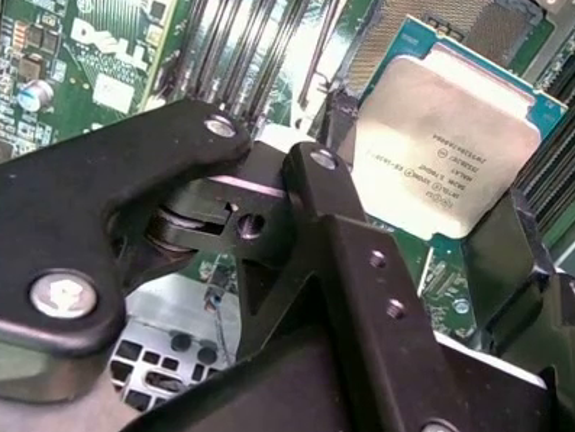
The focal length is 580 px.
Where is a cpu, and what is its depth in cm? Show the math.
Location: (451, 135)
Edge pixels: (362, 98), (511, 183)
Apparent size = √((511 - 362)² + (183 - 98)²) = 172 px
Actual size ≈ 4.5 cm
Depth = focal length · actual size / apparent size = 580 · 4.5 / 172 = 15.2 cm
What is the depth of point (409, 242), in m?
0.248
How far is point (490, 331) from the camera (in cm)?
13.2
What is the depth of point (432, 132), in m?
0.141
